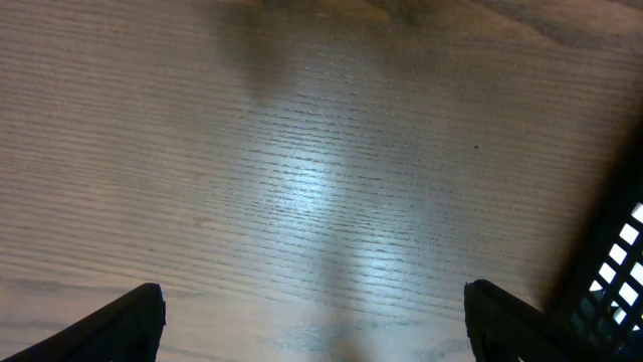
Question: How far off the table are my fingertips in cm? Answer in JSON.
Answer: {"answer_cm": 9.6}

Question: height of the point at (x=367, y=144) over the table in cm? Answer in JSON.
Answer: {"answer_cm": 0.0}

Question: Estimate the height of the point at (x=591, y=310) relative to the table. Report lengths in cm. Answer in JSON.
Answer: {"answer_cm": 1.9}

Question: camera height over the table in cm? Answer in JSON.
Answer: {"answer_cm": 16.8}

